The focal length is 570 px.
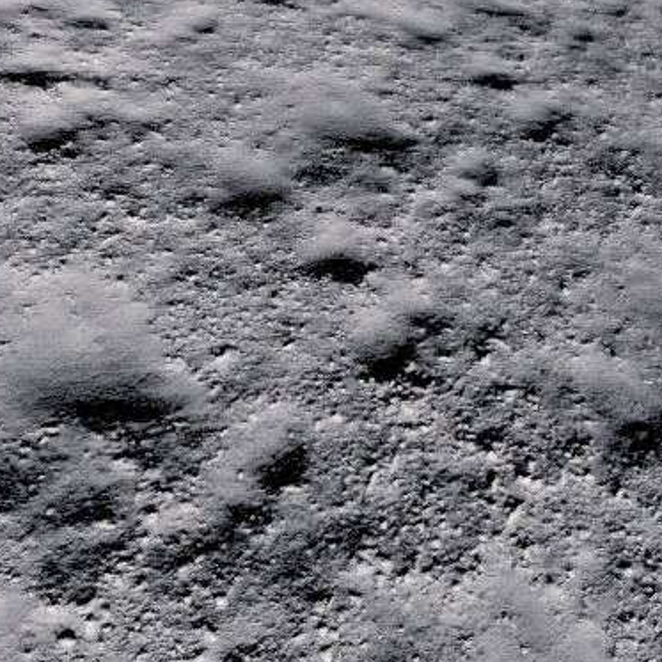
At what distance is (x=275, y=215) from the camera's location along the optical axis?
563 centimetres

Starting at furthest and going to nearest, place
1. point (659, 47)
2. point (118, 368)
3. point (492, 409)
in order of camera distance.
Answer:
point (659, 47), point (492, 409), point (118, 368)

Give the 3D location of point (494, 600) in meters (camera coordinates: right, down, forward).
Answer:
(1.11, 1.83, 4.25)

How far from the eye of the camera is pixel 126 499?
4037 millimetres

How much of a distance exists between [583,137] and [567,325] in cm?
308

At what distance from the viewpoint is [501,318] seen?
18.1 feet

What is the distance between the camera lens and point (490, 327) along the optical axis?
17.9ft

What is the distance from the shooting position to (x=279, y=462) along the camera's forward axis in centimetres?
440

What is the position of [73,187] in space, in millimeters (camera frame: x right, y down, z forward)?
(-2541, -1429, 5308)

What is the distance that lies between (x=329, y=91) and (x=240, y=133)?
1.44m

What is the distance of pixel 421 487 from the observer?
454 cm

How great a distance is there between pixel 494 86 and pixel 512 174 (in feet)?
5.68

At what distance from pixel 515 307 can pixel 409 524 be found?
7.83ft

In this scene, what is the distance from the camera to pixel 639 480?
497 cm

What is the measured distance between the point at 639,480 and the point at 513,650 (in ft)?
5.89

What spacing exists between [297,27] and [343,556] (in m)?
6.62

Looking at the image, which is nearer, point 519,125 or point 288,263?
point 288,263

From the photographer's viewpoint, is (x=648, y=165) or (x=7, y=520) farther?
(x=648, y=165)

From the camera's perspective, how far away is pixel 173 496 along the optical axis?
411cm

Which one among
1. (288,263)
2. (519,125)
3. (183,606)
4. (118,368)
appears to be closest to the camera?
(183,606)

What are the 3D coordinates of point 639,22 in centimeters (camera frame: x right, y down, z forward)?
(504, -509, 922)

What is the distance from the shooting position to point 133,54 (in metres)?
6.48

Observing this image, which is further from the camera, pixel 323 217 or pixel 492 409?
pixel 323 217
